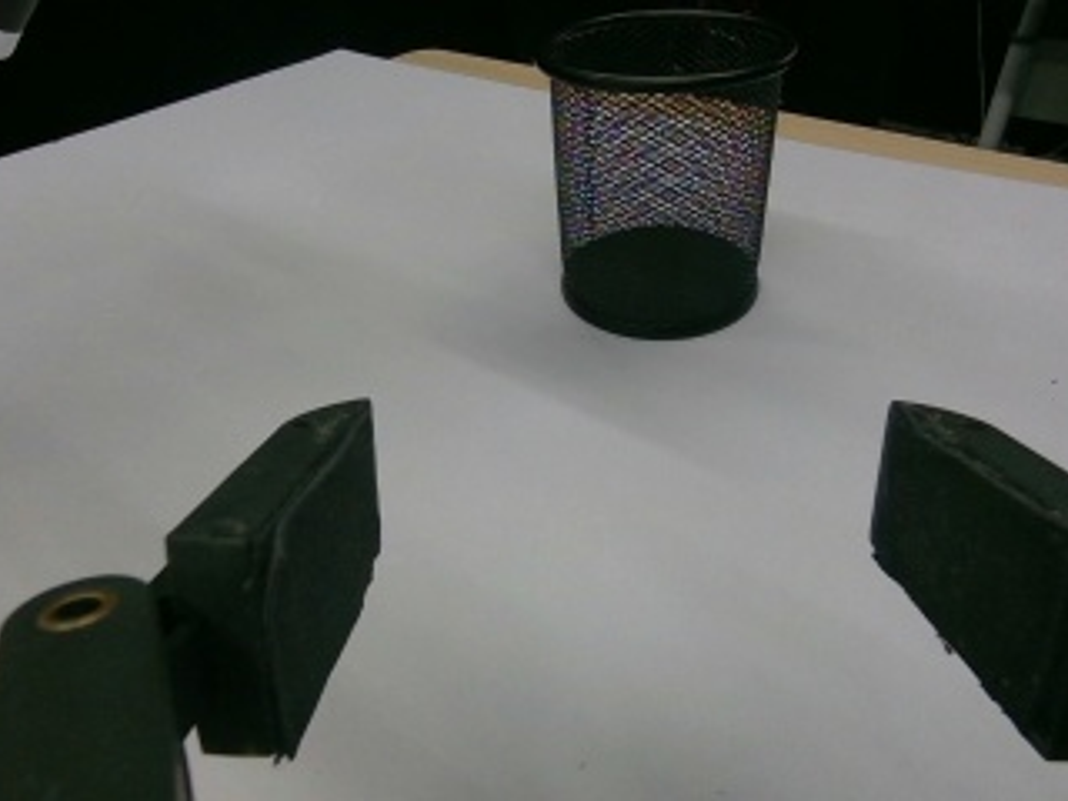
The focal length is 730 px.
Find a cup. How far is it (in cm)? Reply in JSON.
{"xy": [685, 285], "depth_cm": 27.1}
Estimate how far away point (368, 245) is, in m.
0.357
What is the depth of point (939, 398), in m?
0.252
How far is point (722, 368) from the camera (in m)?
0.271
